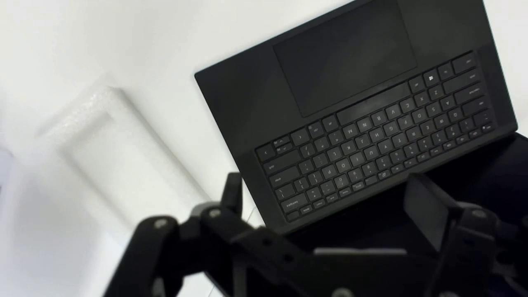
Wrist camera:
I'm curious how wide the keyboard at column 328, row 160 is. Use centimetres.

9.1

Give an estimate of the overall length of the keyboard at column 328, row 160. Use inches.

11.2

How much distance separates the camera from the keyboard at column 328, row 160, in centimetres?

37.7

